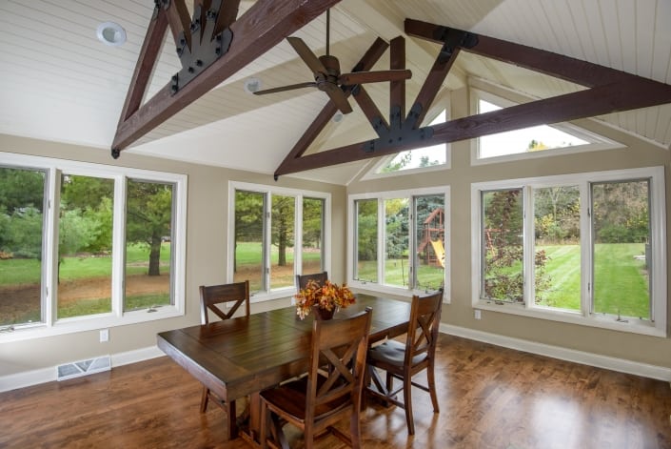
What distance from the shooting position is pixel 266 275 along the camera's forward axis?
16.5ft

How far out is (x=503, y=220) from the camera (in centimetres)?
437

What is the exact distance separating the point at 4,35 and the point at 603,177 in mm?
5619

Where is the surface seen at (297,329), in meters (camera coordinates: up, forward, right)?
(-0.82, 2.51, -0.30)

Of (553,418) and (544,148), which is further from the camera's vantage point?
(544,148)

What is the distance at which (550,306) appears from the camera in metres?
4.02

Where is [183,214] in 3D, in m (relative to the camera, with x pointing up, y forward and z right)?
(0.12, 4.08, -1.93)

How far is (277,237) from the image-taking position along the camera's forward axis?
5.21m

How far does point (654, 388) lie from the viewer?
3059mm

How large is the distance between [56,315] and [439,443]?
3.78m

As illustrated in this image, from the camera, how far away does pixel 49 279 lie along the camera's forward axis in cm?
323

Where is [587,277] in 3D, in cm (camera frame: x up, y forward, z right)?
(-62, 372, 292)

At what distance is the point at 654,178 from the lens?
331 centimetres

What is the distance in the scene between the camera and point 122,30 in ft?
7.90

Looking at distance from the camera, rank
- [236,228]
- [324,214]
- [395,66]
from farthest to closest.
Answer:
[324,214]
[236,228]
[395,66]

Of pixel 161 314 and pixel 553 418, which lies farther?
pixel 161 314

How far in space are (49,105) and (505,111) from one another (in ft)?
13.2

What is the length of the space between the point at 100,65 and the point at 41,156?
1.17 metres

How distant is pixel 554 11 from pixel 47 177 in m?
4.57

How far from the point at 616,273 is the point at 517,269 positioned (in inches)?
39.1

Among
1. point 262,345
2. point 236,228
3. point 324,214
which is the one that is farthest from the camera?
point 324,214

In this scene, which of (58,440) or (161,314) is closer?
(58,440)

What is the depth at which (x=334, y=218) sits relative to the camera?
605 cm
